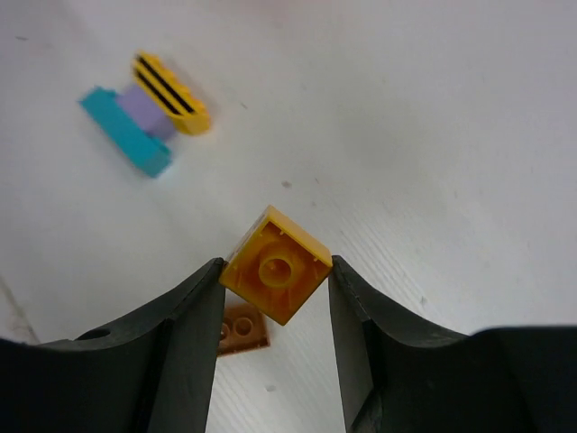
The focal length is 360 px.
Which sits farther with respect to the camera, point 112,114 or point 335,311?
point 112,114

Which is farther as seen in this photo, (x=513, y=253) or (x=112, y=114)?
(x=513, y=253)

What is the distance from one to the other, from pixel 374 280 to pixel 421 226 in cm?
5.2

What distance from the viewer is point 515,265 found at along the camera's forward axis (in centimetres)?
25.7

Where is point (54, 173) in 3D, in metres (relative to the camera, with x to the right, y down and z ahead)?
(-0.176, -0.034, 0.264)

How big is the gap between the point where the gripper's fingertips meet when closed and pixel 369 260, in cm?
12.4

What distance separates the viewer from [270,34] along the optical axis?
0.281m

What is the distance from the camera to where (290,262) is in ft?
0.423

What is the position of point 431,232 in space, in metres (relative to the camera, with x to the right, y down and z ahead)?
(0.103, 0.010, 0.260)

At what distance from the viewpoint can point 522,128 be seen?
0.272 m

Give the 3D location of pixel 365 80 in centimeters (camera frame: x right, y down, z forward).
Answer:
(5.9, -10.8, 27.6)

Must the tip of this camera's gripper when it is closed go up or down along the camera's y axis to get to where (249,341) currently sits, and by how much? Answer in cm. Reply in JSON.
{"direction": "down", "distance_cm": 6.3}

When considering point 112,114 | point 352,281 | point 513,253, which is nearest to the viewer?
point 352,281

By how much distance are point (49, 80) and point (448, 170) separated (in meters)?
0.315

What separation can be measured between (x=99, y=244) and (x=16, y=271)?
0.202 feet

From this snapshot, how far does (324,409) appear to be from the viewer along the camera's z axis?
24.2 centimetres

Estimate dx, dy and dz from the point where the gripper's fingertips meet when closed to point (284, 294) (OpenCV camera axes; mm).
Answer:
(3, 9, -13)

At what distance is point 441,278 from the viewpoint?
25.5 centimetres

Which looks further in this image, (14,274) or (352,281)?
(14,274)

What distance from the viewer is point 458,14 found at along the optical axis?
285 millimetres

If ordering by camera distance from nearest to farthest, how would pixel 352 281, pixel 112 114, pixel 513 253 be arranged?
pixel 352 281 → pixel 112 114 → pixel 513 253

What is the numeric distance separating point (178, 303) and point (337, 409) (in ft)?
0.630

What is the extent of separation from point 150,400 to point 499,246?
263 millimetres

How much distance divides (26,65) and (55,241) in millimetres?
142

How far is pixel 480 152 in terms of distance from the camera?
26.9 centimetres

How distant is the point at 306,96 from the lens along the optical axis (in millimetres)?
274

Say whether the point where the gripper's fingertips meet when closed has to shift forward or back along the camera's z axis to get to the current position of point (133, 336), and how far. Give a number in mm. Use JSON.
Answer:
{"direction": "back", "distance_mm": 79}
